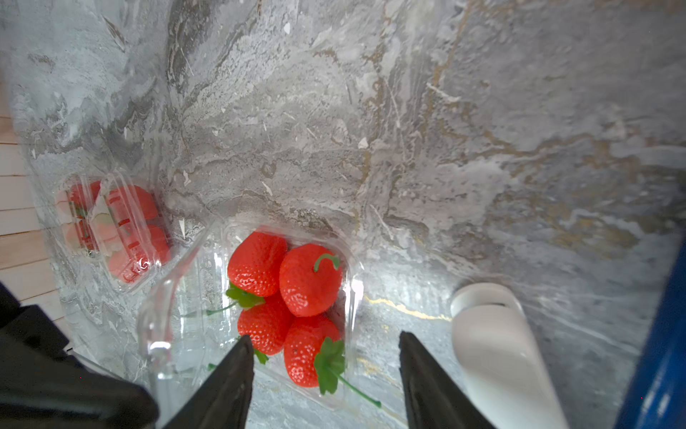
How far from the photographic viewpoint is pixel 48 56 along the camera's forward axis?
14.23 inches

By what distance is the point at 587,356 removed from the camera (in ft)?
0.351

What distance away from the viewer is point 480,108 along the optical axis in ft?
0.371

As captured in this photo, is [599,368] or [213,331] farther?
[213,331]

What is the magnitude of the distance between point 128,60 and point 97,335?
1.495 ft

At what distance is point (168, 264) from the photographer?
10.74 inches

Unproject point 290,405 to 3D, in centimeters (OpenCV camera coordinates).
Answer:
(-3.4, 15.8, 20.9)

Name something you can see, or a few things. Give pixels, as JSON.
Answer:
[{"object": "clear container", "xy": [352, 289]}]

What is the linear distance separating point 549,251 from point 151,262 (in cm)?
29.8

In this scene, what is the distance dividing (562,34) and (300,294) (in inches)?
6.37

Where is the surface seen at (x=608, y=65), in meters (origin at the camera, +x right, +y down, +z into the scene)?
(0.107, -0.052, 0.092)

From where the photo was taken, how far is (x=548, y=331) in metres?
0.112

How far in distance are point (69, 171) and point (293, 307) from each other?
484 millimetres

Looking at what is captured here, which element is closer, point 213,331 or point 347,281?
point 347,281

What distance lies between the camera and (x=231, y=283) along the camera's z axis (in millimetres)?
165

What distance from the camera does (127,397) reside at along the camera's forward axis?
7.3cm

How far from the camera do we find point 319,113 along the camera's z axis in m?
0.155

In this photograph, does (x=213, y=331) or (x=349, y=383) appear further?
(x=213, y=331)
